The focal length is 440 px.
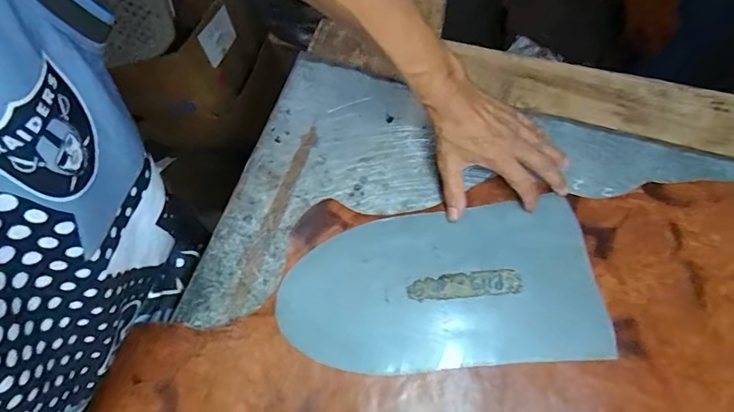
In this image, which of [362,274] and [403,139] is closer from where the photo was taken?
[362,274]

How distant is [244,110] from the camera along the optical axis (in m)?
1.553

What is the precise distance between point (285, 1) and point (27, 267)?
45.92 inches

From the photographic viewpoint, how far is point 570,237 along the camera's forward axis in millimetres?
456

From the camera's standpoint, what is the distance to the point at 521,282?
17.07 inches

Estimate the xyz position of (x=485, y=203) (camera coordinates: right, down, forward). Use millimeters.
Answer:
(127, -3, 475)

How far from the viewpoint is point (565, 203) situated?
46.9 centimetres

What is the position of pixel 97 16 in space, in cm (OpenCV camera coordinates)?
(-14.6, -10.3, 24.1)

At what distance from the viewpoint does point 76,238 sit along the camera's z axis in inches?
10.24

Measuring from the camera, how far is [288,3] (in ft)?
4.115

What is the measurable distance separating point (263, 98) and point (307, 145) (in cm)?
112.0

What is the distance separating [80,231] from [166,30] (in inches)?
41.44

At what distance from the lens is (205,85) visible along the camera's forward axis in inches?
48.52

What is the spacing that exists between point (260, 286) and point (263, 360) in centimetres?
7.1

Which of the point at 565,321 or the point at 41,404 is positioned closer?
the point at 41,404

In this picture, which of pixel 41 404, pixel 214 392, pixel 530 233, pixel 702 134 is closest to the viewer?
pixel 41 404

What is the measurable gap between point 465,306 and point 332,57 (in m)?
0.349

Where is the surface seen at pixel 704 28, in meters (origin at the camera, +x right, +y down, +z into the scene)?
(0.900, -0.474, 1.186)

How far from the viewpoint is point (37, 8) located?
0.668ft

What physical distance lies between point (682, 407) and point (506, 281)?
0.587 ft

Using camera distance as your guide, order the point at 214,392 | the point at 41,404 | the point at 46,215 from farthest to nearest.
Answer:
the point at 214,392, the point at 41,404, the point at 46,215

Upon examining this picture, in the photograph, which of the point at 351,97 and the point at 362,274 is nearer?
the point at 362,274

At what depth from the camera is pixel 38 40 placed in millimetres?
206
